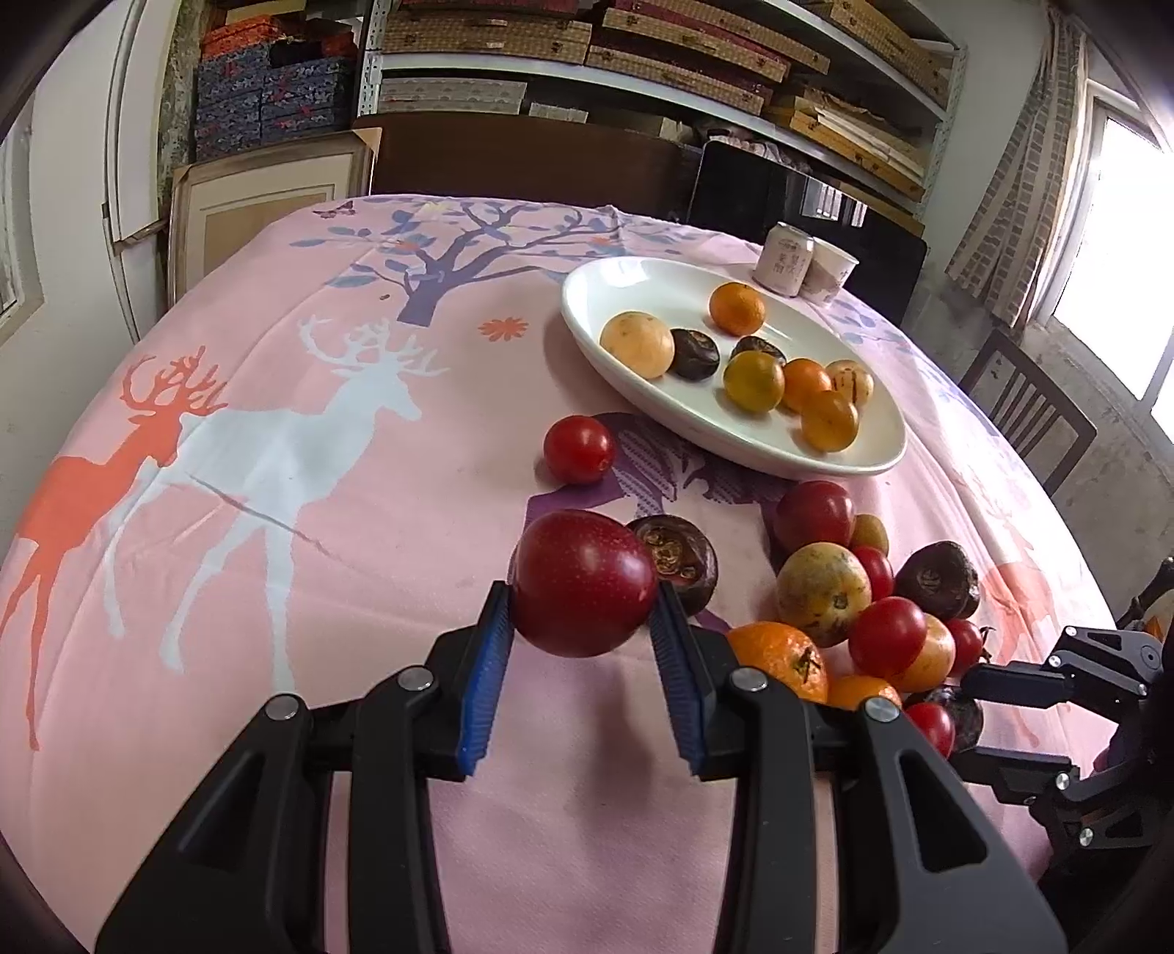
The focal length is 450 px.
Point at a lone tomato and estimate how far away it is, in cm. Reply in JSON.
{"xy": [578, 450], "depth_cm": 18.6}
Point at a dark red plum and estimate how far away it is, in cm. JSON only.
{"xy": [584, 583], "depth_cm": 10.0}
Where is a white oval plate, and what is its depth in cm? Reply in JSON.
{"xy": [866, 453], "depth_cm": 24.9}
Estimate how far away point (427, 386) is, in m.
0.228
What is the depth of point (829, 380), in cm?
26.4
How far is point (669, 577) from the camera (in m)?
0.152
